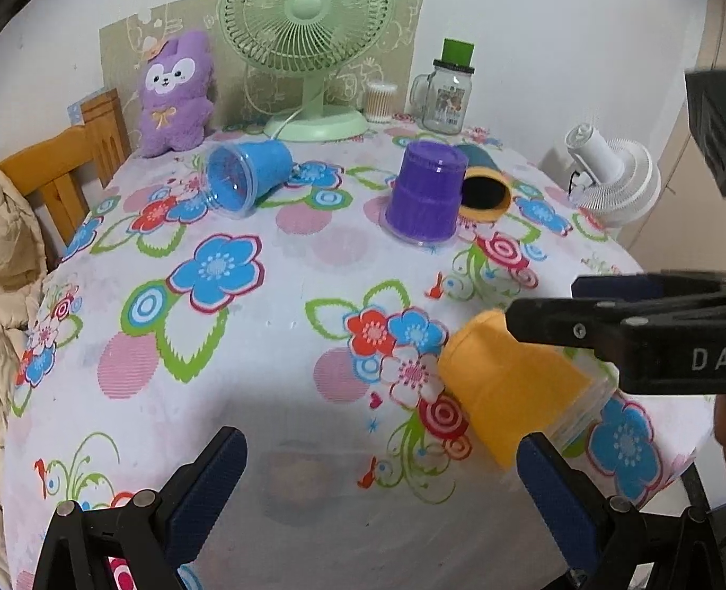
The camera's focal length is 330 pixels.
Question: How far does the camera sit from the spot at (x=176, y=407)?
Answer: 16.7 cm

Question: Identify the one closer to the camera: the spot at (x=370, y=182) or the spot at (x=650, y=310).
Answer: the spot at (x=650, y=310)

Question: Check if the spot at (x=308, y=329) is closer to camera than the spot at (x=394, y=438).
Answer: no

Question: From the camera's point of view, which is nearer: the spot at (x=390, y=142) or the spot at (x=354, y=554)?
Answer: the spot at (x=354, y=554)

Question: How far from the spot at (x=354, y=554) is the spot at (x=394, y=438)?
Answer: 6.9 cm

